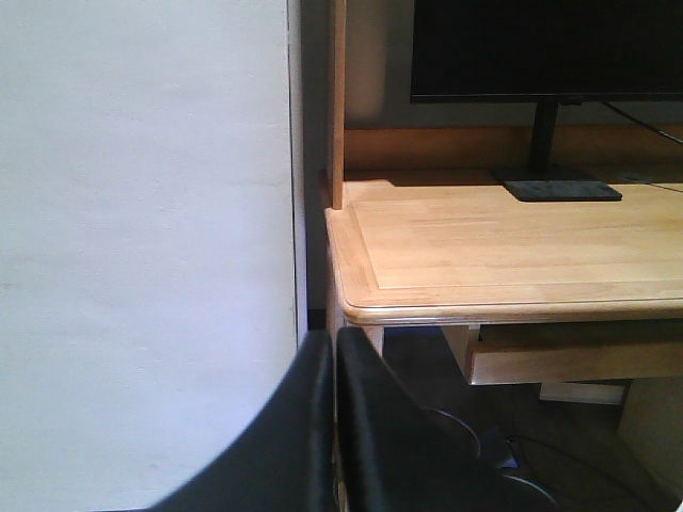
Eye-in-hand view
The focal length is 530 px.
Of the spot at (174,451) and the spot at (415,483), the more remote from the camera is the spot at (174,451).
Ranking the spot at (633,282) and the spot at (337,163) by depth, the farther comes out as the spot at (337,163).
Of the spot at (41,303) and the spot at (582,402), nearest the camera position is the spot at (41,303).
